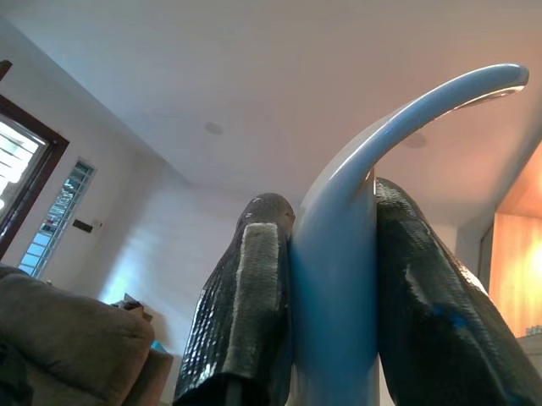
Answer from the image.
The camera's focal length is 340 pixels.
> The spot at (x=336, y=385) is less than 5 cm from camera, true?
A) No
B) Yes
A
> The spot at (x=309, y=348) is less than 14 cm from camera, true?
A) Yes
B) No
A
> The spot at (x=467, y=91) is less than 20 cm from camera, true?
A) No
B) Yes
B
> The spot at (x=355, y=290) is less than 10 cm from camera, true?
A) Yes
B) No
A
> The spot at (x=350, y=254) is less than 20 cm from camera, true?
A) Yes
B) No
A
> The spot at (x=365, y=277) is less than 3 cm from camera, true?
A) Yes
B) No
B
